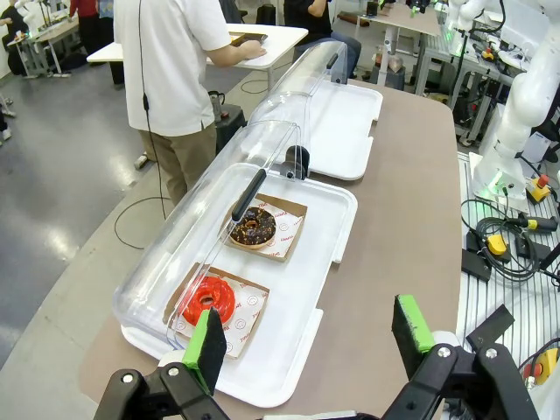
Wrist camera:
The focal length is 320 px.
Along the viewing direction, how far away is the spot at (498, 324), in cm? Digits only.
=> 60.5
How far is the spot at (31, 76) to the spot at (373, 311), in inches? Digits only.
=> 221.5
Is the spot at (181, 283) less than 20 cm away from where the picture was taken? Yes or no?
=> no
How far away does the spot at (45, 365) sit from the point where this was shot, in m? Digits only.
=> 1.139
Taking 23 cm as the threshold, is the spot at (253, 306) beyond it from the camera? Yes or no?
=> yes
